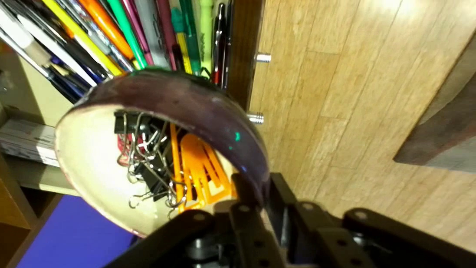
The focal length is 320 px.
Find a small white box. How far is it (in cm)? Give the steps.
Position in the image: (23, 137)
Opposite edges: (24, 158), (33, 122)
Size in pixels = √((33 − 24)² + (158 − 122)²) = 37 px
Actual size ≈ 4.9 cm
Depth = focal length × actual size / size in pixels = 320 × 4.9 / 37 = 42.4 cm
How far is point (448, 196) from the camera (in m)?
1.64
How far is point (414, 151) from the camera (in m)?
1.49
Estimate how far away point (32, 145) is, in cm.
41.0
